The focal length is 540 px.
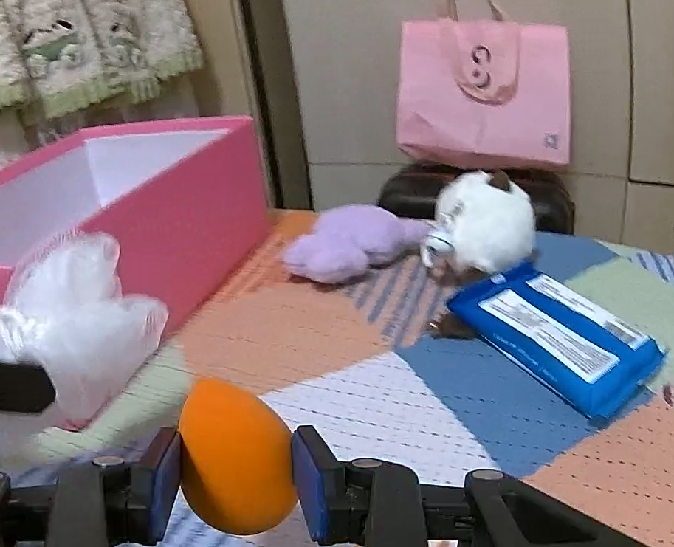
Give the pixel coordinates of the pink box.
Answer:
(125, 233)

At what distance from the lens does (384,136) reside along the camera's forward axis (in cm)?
112.8

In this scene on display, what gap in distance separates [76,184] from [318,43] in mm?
711

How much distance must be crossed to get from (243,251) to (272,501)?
13.59 inches

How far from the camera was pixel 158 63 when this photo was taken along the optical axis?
1.12 m

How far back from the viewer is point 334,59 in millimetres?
1079

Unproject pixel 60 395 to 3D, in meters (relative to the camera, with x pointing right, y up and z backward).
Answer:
(-0.100, -0.044, -0.180)

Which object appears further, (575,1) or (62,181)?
(575,1)

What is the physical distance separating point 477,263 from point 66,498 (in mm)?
328

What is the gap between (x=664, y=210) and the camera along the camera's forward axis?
39.89 inches

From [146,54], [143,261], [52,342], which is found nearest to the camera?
[52,342]

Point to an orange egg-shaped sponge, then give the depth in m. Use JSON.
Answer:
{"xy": [235, 455], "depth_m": 0.131}

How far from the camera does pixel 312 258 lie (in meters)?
0.40

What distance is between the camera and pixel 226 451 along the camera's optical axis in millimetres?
130

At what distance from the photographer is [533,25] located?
87.8cm

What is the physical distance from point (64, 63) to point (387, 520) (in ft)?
3.60

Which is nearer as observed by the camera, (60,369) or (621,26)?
(60,369)

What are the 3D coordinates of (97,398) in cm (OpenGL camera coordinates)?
(-9.1, -4.7, -19.2)

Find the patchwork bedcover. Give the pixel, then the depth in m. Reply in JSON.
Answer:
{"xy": [390, 396], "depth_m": 0.298}

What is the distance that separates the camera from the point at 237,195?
442mm
